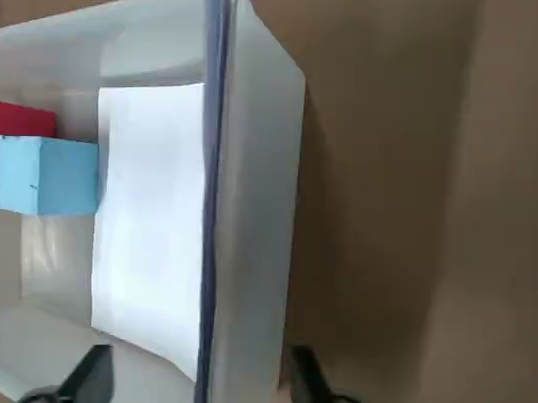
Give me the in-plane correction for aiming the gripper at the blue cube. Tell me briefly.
Shift 0.131 m left and 0.074 m up.
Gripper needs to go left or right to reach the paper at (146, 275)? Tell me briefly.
Pretty sure it's left.
